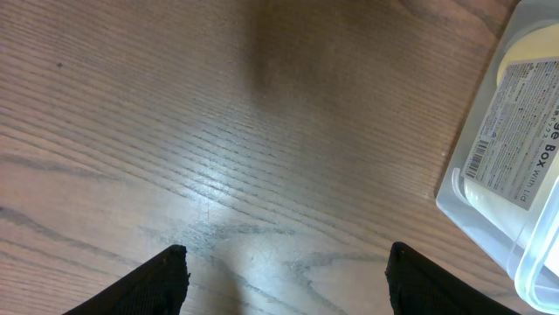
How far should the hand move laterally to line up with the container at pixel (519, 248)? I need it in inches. right: 5 in
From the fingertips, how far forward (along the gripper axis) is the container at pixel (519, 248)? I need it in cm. approx. 4 cm
